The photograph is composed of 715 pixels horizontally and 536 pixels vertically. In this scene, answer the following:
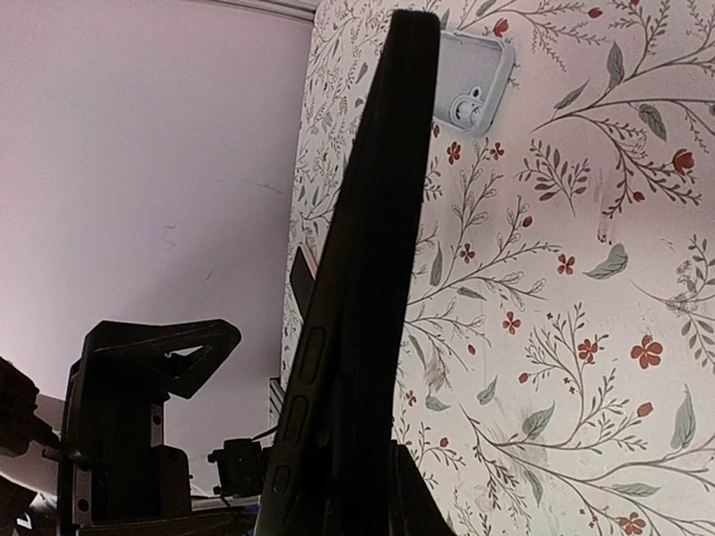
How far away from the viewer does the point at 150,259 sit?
1.945ft

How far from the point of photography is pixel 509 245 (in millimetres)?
231

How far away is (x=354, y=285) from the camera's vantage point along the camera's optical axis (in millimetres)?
70

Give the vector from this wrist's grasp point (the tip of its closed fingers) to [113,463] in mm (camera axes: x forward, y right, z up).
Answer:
(47, -120, -43)

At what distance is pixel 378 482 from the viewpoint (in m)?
0.068

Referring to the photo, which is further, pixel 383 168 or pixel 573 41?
pixel 573 41

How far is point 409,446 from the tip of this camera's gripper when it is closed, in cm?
25.4

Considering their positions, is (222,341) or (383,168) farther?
(222,341)

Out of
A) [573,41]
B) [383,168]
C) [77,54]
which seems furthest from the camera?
[77,54]

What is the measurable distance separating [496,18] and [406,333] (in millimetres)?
270

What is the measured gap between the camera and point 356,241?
0.071 metres

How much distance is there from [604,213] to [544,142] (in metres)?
0.060

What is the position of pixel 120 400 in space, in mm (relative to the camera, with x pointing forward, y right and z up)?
(162, -123, -69)

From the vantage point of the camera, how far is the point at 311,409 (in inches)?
2.85

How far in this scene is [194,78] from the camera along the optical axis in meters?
0.573

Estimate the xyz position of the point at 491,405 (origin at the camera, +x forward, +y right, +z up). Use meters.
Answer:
(0.238, 0.090, -0.095)

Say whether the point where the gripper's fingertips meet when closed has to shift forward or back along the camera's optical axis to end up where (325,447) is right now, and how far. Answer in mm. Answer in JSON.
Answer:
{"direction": "back", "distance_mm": 20}

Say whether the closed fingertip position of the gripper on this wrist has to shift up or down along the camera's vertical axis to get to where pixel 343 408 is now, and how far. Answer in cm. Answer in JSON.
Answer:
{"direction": "up", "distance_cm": 2.5}

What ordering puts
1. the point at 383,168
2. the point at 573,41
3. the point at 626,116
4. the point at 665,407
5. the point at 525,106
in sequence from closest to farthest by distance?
the point at 383,168, the point at 665,407, the point at 626,116, the point at 573,41, the point at 525,106

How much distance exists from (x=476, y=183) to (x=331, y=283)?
8.42 inches

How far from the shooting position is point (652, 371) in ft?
0.466

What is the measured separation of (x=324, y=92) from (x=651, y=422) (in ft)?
1.781

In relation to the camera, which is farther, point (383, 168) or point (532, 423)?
point (532, 423)

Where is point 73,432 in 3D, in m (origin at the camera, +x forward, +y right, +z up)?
(0.130, -0.132, -0.077)

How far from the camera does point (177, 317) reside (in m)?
0.630

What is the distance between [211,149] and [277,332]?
36.7cm

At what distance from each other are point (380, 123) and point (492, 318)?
0.202m
